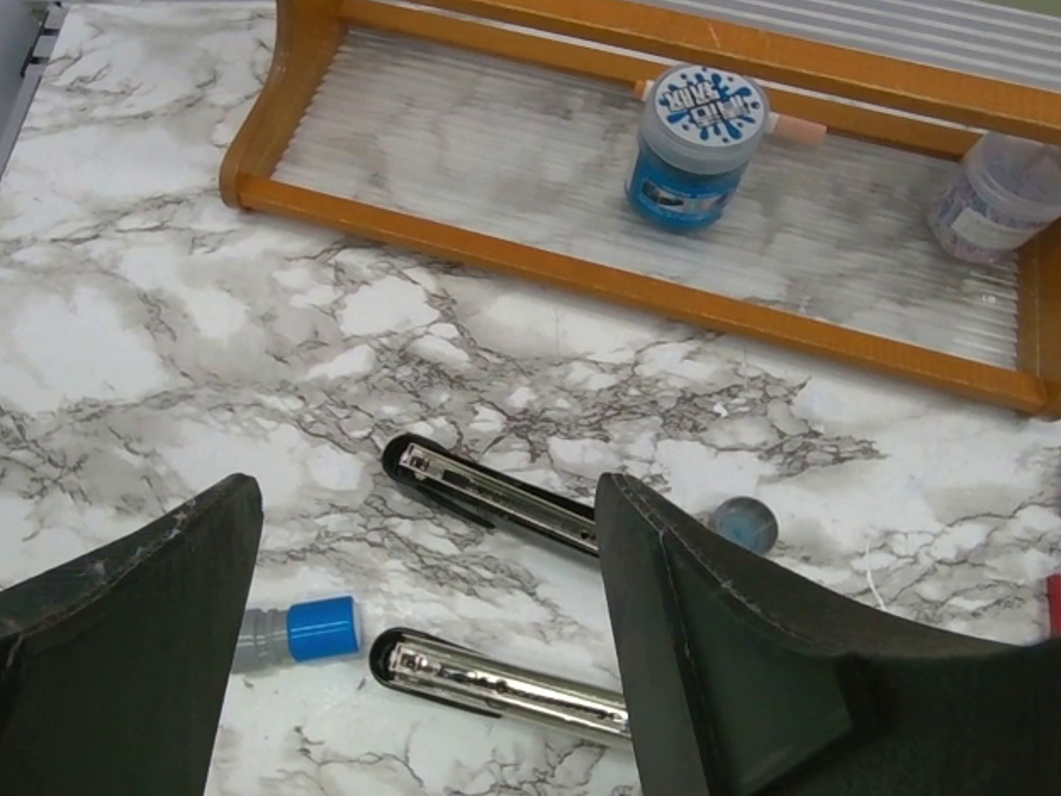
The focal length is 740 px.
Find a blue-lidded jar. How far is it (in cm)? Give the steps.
Location: (707, 107)
Opposite edges: (638, 136), (747, 163)
Apparent size = √((747 - 638)² + (163 - 136)²) = 112 px
Actual size ≈ 6.0 cm
Distance from the camera = focal length × actual size / apparent size = 740 × 6.0 / 112 = 39.6 cm
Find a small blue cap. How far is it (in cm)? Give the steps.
Location: (323, 622)
Opposite edges: (286, 634), (357, 623)
Apparent size = √((357 - 286)² + (634 - 623)²) = 72 px
Actual size ≈ 3.3 cm
Distance from the camera = focal length × actual size / apparent size = 740 × 3.3 / 72 = 33.9 cm
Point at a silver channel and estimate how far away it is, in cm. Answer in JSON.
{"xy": [437, 669], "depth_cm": 33.4}
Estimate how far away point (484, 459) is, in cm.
40.2
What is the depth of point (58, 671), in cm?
7.1
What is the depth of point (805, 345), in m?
0.405
